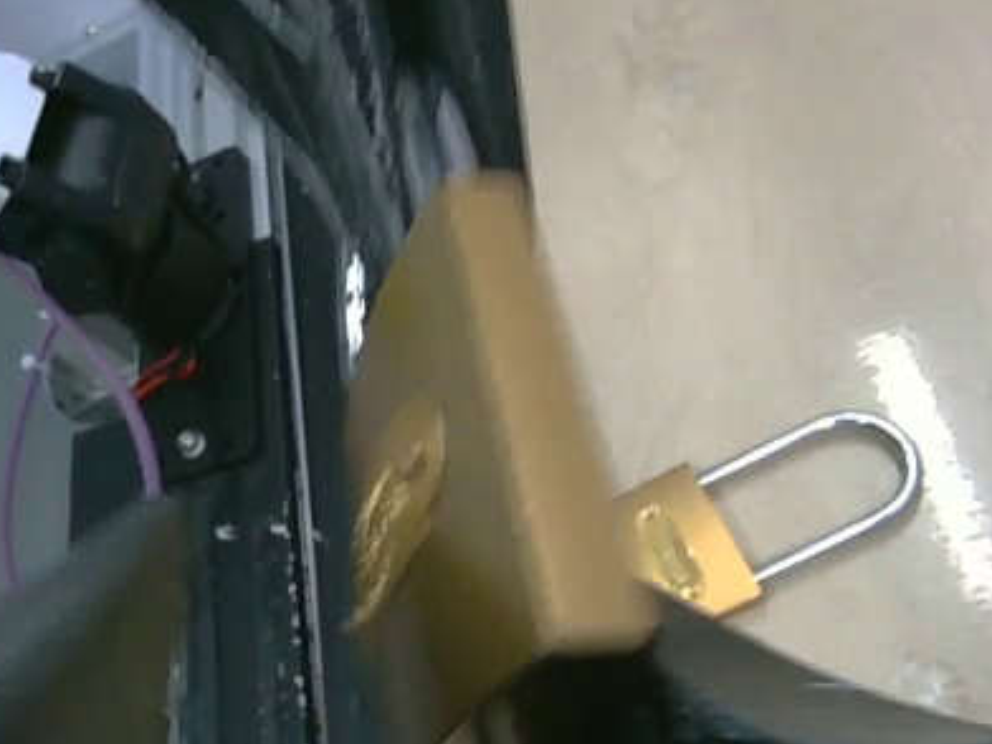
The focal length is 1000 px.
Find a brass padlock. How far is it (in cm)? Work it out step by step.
Location: (679, 545)
Opposite edges: (744, 452), (801, 566)
Size in pixels = √((801 − 744)² + (566 − 452)²) = 127 px
Physical size ≈ 4.6 cm
Depth = focal length × physical size / size in pixels = 1000 × 4.6 / 127 = 36.2 cm
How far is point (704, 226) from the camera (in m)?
0.42
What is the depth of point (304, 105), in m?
0.15
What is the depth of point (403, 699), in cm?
10.3
